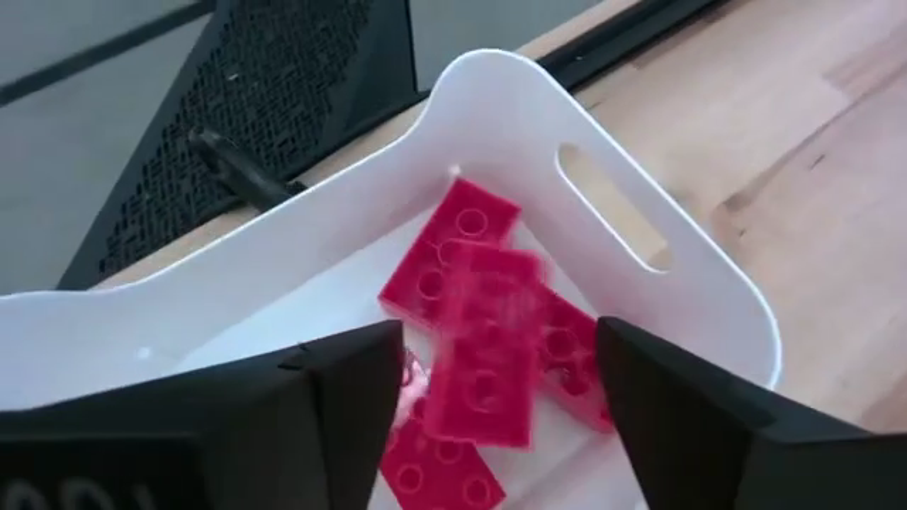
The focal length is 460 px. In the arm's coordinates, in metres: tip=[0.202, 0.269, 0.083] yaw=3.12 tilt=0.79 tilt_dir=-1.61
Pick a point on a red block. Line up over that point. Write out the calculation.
Red block: pixel (474, 217)
Going straight down, the gripper lands at: (486, 379)
Gap right in the image ≈ -0.002 m
Gap up in the image ≈ 0.073 m
Image right, in the arm's axes = (cos(yaw), sin(yaw)) = (cos(3.12), sin(3.12)) = (-1.000, 0.022)
Image up, in the arm's axes = (-sin(yaw), cos(yaw)) = (-0.022, -1.000)
Move = gap right × image right + gap up × image up = -0.002 × (-1.000, 0.022) + 0.073 × (-0.022, -1.000) = (0.000, -0.073) m
Goal = tip + move = (0.202, 0.269) + (0.000, -0.073) = (0.202, 0.196) m
Length of the move = √(0.000² + (-0.073)²) = 0.073 m
Already lined up (within 0.02 m)? 0.073 ≥ 0.02, so no
